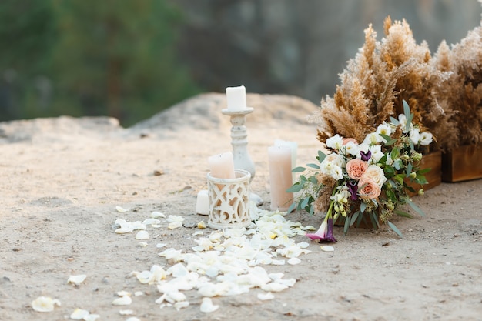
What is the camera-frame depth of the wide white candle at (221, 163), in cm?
279.7
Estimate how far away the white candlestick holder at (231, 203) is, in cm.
276.6
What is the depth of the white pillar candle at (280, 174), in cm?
303.1
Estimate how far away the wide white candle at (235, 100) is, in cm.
316.6
